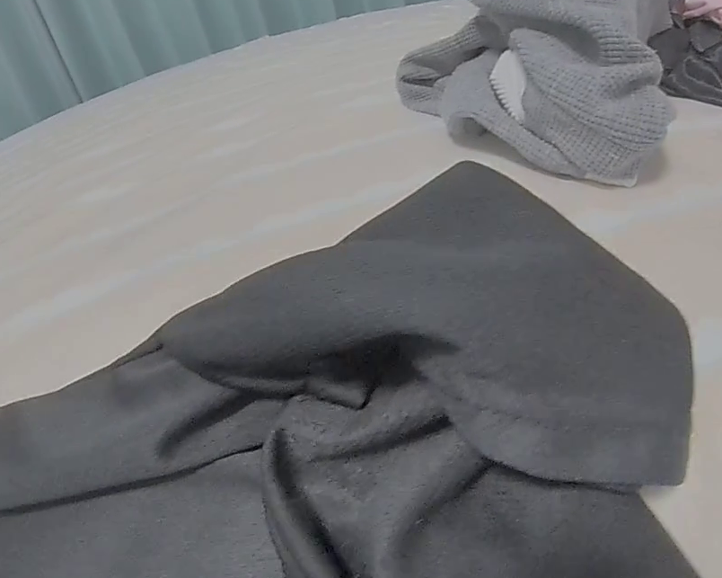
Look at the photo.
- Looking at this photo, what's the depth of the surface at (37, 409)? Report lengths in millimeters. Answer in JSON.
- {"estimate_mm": 146}
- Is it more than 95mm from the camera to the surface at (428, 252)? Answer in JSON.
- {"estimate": true}
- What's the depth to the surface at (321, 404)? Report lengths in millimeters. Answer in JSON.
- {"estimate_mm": 124}
